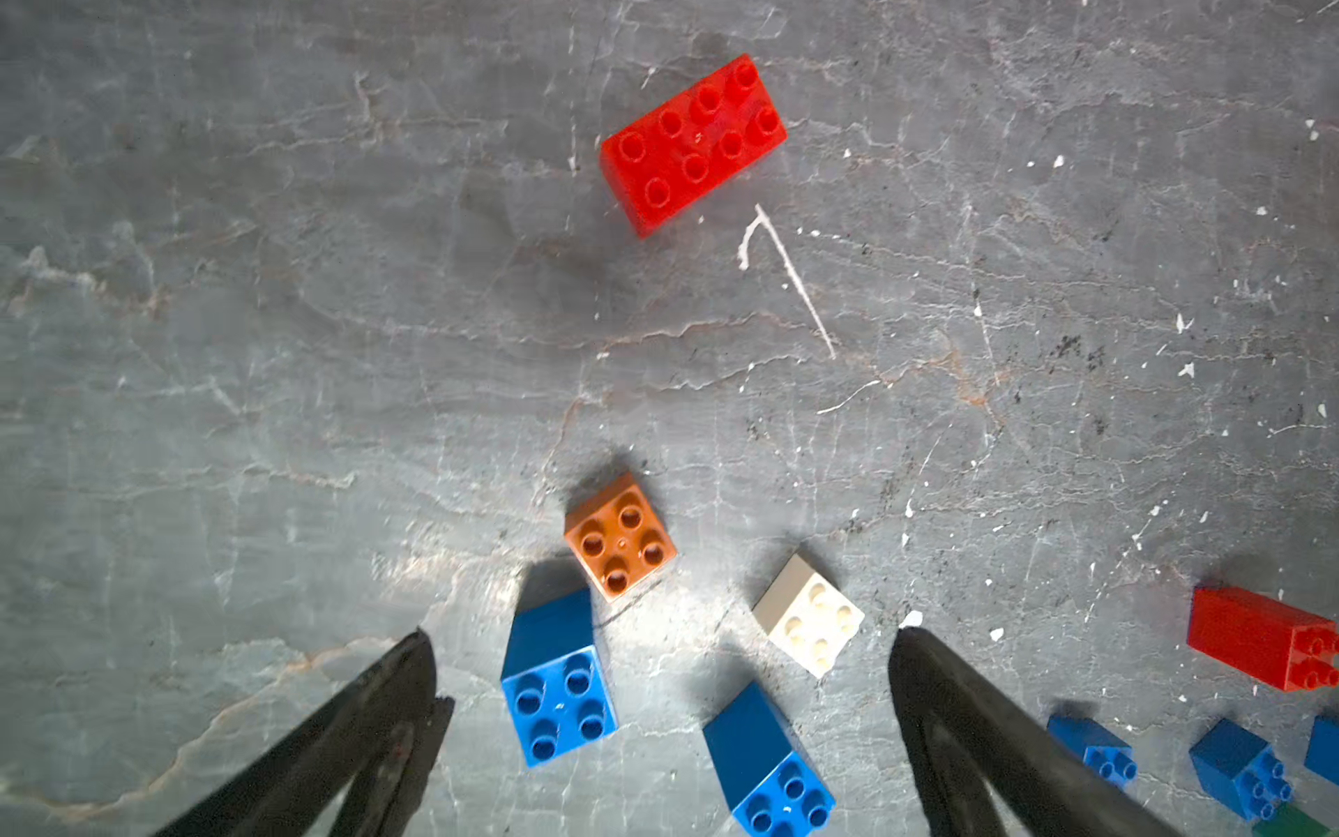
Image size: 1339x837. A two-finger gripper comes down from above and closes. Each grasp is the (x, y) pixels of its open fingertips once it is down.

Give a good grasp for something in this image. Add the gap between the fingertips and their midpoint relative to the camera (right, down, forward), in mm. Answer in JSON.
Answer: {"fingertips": [[652, 83], [725, 223]], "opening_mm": 54, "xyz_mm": [8, -89, 180]}

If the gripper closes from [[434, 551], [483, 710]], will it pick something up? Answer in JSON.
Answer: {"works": false, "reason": "slips"}

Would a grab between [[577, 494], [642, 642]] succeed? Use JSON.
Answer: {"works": false, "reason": "slips"}

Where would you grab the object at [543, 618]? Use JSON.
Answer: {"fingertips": [[490, 682], [629, 627]]}

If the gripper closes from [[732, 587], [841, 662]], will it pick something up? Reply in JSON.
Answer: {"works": true}

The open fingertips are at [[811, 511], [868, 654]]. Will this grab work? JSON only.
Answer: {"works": false, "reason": "slips"}

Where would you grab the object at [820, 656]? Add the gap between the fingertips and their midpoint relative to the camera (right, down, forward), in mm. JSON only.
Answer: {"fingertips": [[750, 566], [849, 647]], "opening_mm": 63, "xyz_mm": [58, 84, 207]}

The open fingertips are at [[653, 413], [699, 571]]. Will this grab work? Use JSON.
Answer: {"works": false, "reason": "slips"}

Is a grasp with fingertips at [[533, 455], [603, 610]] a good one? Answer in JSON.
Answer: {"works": false, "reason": "blocked"}

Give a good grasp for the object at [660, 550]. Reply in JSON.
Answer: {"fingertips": [[584, 434], [656, 611]]}

